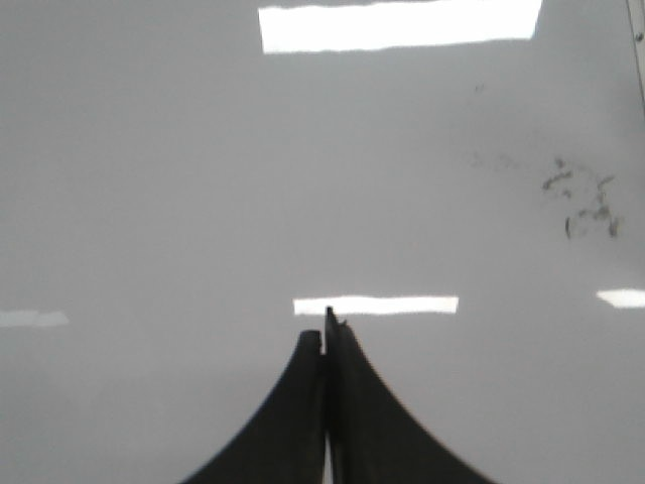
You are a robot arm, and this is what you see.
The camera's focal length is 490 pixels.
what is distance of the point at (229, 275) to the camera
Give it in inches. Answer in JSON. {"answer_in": 14.1}
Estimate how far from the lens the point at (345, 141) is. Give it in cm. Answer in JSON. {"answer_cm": 37.3}
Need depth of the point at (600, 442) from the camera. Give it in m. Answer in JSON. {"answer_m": 0.328}
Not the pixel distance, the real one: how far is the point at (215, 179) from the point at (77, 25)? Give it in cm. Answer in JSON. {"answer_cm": 16.9}
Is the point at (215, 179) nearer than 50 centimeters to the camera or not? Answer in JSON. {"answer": true}
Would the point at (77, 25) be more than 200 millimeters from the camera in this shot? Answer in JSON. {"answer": true}
